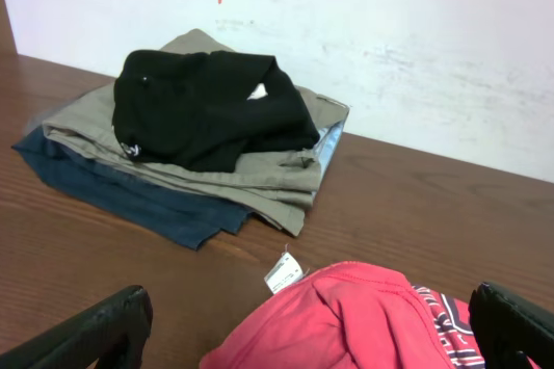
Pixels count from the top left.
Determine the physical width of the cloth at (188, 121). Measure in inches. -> 7.8
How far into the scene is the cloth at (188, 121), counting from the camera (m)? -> 0.330
